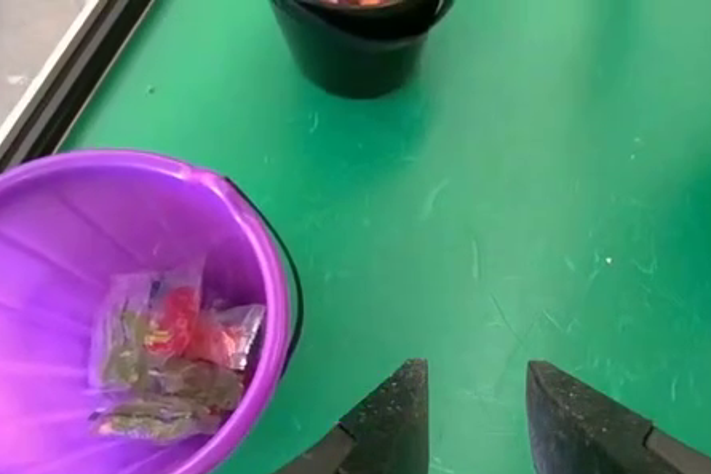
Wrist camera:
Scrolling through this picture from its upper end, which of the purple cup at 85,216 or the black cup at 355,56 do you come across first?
the black cup

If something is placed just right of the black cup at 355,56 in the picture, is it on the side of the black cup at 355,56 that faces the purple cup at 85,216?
no

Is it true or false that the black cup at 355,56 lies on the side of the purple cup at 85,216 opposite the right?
false

